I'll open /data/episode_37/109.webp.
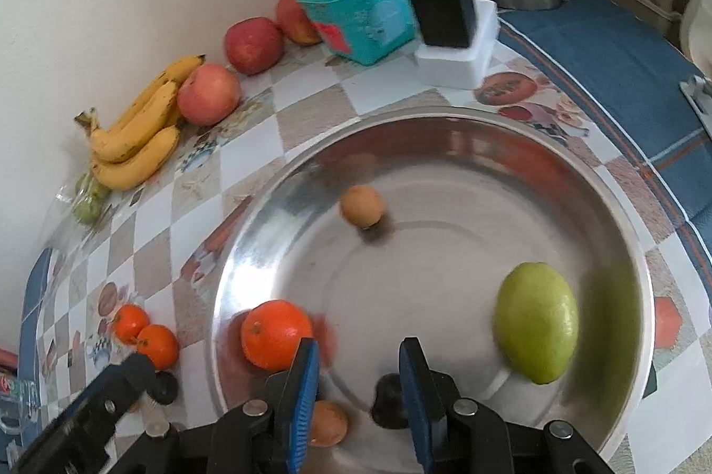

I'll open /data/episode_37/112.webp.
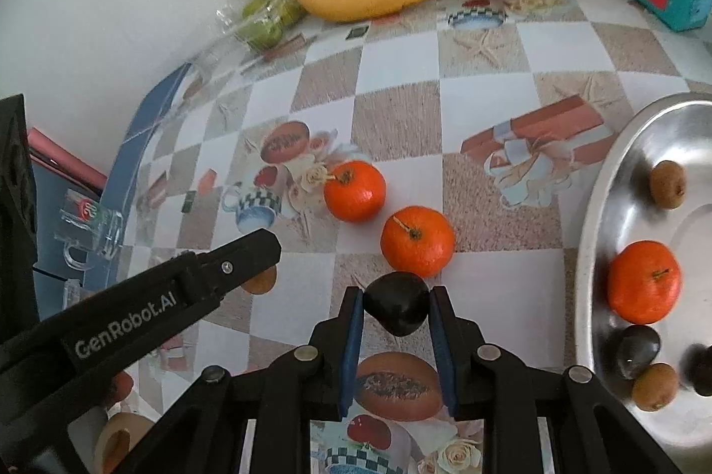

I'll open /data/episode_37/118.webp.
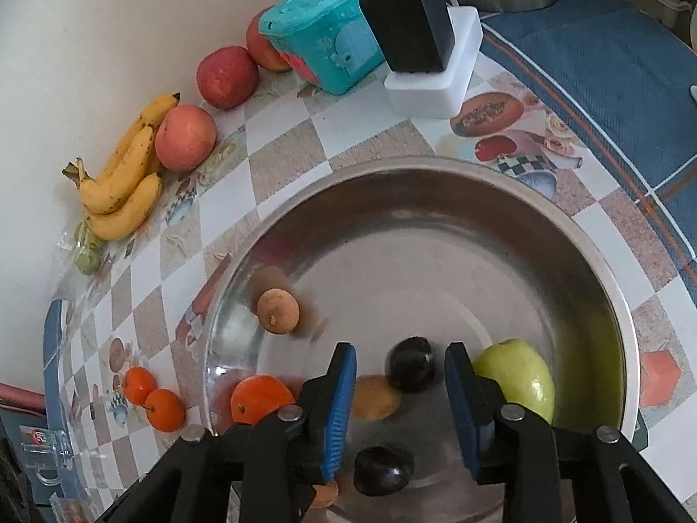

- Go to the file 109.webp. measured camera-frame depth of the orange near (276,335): 15.8 cm
